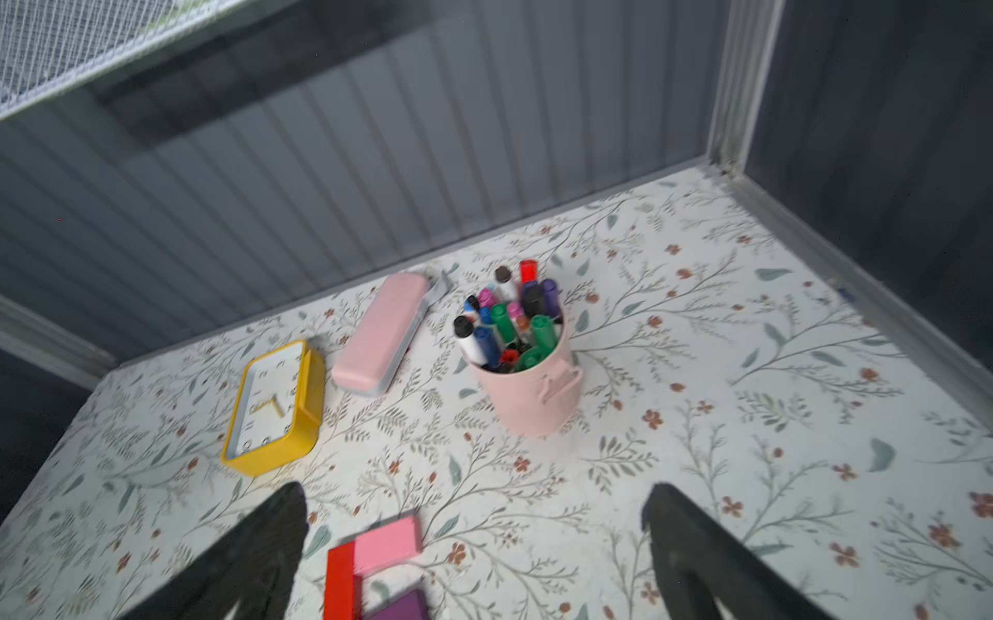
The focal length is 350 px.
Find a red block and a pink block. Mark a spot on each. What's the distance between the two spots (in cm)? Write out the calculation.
Red block: pixel (343, 586), depth ~ 30.7 cm
Pink block: pixel (388, 545), depth ~ 31.6 cm
Offset in the image plane ~ 4.6 cm
Depth offset = 31.6 - 30.7 = 0.9 cm
Total distance = sqrt(offset in the image plane**2 + depth offset**2) = sqrt(4.6**2 + 0.9**2) = 4.7 cm
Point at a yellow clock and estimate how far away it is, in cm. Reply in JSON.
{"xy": [274, 427], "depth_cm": 42.7}
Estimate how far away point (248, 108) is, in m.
0.431
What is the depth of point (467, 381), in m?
0.420
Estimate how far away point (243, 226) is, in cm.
54.5
